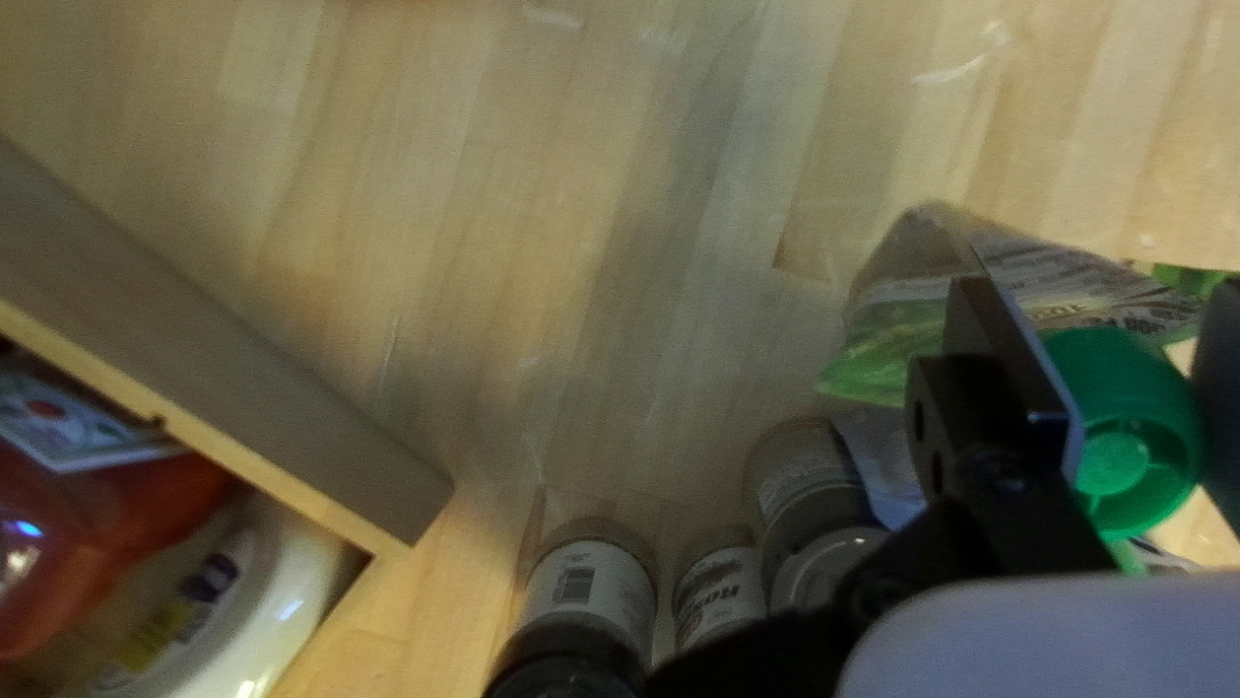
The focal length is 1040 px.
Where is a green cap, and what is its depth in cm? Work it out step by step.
Pixel: (1140, 466)
Endpoints: (1110, 327), (1153, 525)
Size in pixels = sqrt((1153 - 1110)^2 + (525 - 327)^2) = 203 px
Real size ≈ 3.1 cm
Distance from the camera = focal length * real size / size in pixels = 1040 * 3.1 / 203 = 15.9 cm
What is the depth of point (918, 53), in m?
0.35
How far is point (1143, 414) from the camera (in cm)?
15.7
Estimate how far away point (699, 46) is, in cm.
34.6
